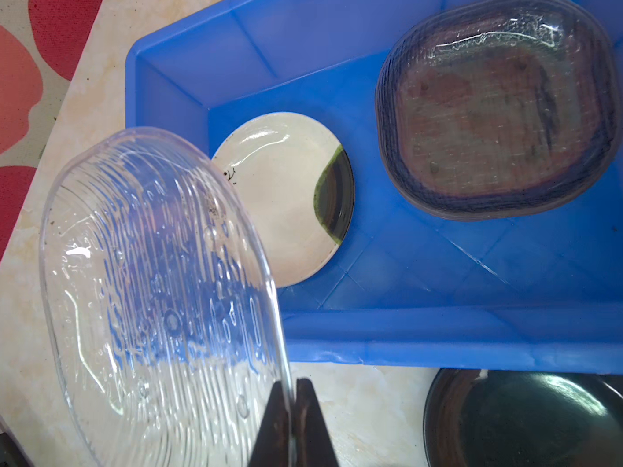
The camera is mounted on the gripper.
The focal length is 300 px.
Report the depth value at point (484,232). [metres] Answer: 0.236 metres
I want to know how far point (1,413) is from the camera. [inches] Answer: 15.5 inches
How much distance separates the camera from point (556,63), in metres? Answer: 0.207 metres
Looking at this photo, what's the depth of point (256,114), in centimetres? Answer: 30.3 centimetres
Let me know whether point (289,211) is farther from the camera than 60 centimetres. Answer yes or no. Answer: no
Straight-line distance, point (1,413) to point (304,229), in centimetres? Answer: 51.2 centimetres
